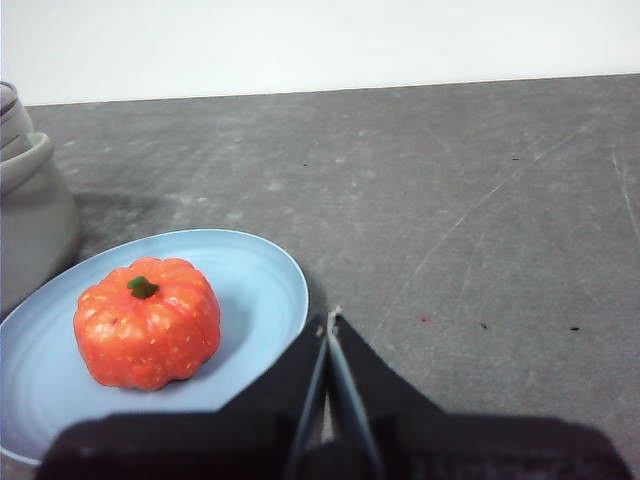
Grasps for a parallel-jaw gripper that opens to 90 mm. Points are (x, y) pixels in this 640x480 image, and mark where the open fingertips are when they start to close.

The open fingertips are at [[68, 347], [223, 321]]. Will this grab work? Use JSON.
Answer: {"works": true}

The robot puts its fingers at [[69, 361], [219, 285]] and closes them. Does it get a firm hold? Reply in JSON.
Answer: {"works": true}

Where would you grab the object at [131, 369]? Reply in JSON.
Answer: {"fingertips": [[68, 356], [222, 288]]}

